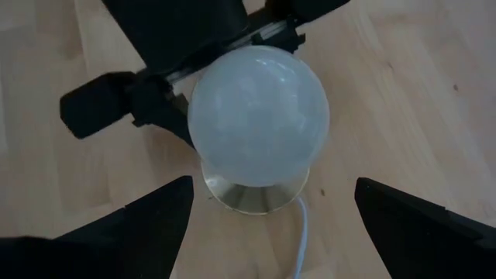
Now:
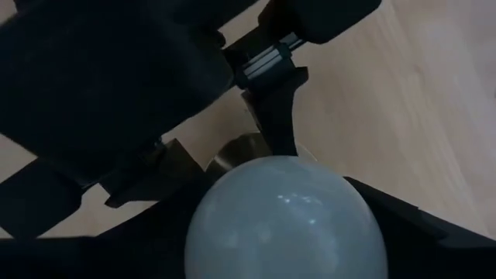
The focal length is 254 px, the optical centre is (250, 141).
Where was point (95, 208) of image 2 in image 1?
[109, 163]
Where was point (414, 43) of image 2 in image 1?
[386, 44]
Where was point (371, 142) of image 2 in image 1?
[353, 119]
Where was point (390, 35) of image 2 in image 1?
[367, 37]
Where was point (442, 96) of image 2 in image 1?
[411, 86]
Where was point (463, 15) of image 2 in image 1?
[424, 27]
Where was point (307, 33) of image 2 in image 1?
moved
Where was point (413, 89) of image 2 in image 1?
[387, 79]
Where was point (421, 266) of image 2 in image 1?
on the gripper
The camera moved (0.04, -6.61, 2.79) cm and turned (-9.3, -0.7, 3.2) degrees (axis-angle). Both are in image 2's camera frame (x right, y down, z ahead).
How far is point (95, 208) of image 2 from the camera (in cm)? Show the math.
In image 1: (109, 163)
Lens distortion: small
Without the rotation = (109, 163) rotated by (9.3, 0.7, -3.2) degrees = (114, 129)
Disparity in y = 129 − 208 = -79 px
Pixels from centre = 129 − 141 = -12 px
Depth = (focal length × move down − pixels from centre × move ahead) ÷ disparity = (254 × (-6.61) − (-12) × 2.79) ÷ (-79) = (-1678.94 − (-33.48)) ÷ (-79) = -1645.46 ÷ (-79) = 20.8 cm
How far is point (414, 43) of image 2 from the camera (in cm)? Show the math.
In image 1: (386, 44)
Lens distortion: small
Without the rotation = (386, 44) rotated by (9.3, 0.7, -3.2) degrees = (394, -16)
Disparity in y = -16 − 43 = -59 px
Pixels from centre = -16 − 141 = -157 px
Depth = (focal length × move down − pixels from centre × move ahead) ÷ disparity = (254 × (-6.61) − (-157) × 2.79) ÷ (-59) = (-1678.94 − (-438.03)) ÷ (-59) = -1240.91 ÷ (-59) = 21.0 cm
